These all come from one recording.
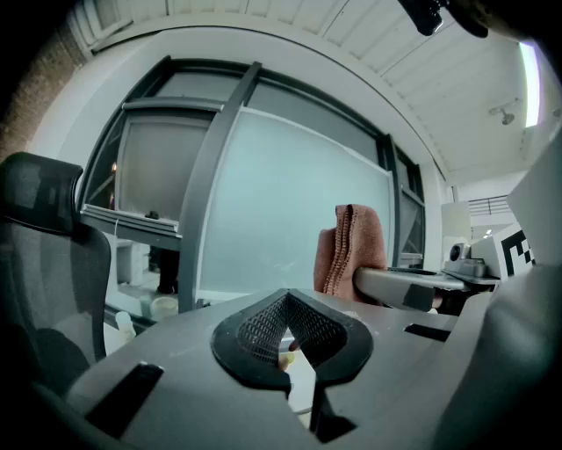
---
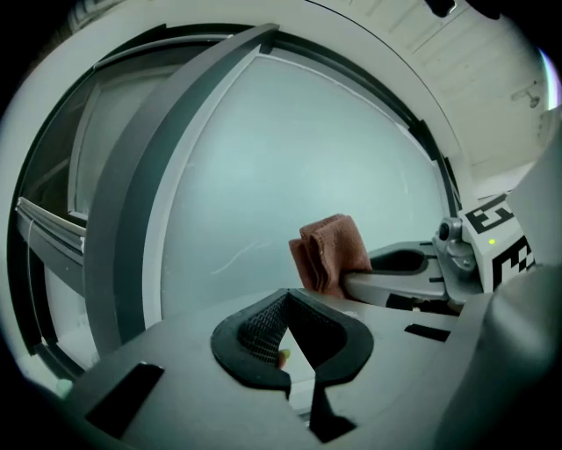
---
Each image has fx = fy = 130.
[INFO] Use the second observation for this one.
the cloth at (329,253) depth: 12cm
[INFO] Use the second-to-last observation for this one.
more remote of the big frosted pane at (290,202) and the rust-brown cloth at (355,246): the big frosted pane
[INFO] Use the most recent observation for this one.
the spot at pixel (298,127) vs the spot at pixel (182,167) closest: the spot at pixel (182,167)
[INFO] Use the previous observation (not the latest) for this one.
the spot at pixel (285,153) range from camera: 85cm
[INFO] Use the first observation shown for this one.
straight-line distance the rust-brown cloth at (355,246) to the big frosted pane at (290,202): 74cm
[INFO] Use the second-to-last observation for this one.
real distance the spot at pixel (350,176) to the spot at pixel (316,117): 65cm
